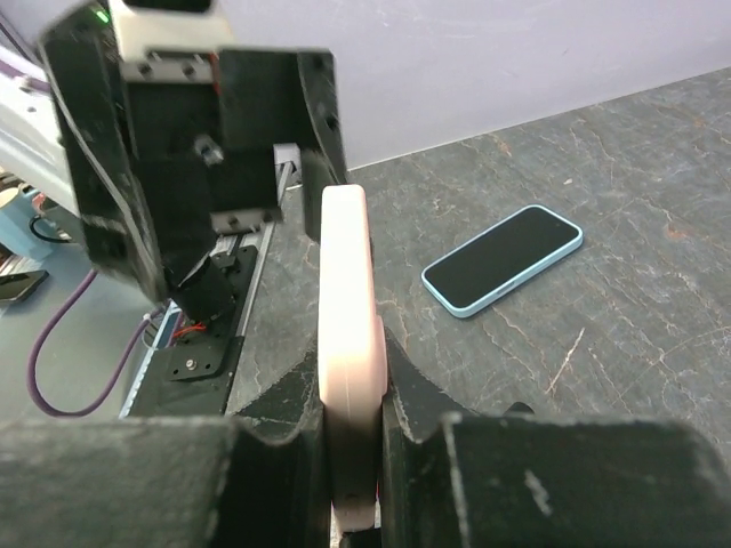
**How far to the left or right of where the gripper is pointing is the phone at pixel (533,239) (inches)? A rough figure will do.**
Right 7 in.

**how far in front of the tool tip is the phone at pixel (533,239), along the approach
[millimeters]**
Roughly 229 mm.

